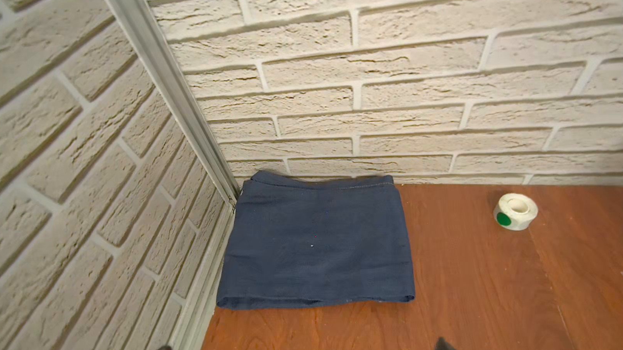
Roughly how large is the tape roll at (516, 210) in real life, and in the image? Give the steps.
True span ≈ 6.1 cm
Edges: (506, 228), (524, 195)
Span in the image = √((524 − 506)² + (228 − 195)²) = 38 px
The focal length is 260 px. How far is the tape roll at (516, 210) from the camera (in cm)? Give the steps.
Distance from the camera = focal length × true span ÷ span in the image = 260 × 6.1 ÷ 38 = 41.7 cm
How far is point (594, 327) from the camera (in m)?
0.343
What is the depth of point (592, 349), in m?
0.331
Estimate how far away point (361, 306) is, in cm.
41.6
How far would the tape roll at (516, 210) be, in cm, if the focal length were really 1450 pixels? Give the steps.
Distance from the camera = focal length × true span ÷ span in the image = 1450 × 6.1 ÷ 38 = 232.8 cm
